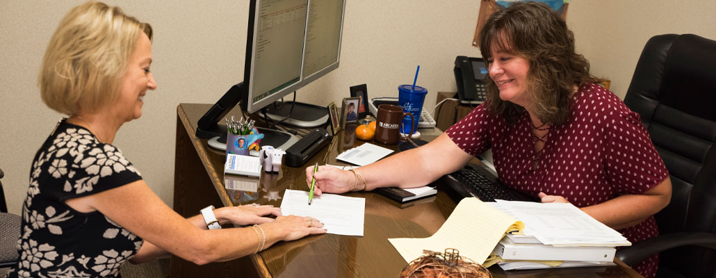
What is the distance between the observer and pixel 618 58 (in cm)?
278

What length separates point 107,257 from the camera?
1081 millimetres

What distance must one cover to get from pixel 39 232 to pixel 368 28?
70.5 inches

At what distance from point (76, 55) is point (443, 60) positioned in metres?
2.02

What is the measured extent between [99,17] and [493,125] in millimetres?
1111

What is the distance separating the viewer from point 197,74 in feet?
8.03

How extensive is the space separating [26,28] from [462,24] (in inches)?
72.8

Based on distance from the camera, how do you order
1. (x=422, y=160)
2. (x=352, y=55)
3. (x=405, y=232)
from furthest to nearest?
(x=352, y=55)
(x=422, y=160)
(x=405, y=232)

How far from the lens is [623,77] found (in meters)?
2.75

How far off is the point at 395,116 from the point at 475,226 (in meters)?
0.79

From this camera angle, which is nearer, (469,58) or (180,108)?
(180,108)

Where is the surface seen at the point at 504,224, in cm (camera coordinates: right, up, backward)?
(29, -17, -114)

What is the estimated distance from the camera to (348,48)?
2580 millimetres

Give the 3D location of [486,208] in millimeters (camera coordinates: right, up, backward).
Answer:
(278, -149, -1234)

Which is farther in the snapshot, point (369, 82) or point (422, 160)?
point (369, 82)

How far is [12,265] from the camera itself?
4.81 feet

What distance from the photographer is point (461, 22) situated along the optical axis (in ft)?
8.94

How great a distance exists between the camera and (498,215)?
1.18m

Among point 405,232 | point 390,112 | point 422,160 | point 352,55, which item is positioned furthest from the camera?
point 352,55

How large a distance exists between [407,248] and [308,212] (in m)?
0.27

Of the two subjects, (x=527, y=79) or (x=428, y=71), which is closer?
(x=527, y=79)

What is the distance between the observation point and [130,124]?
2.44 m

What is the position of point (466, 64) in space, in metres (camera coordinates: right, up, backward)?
(0.50, 0.34, -2.64)
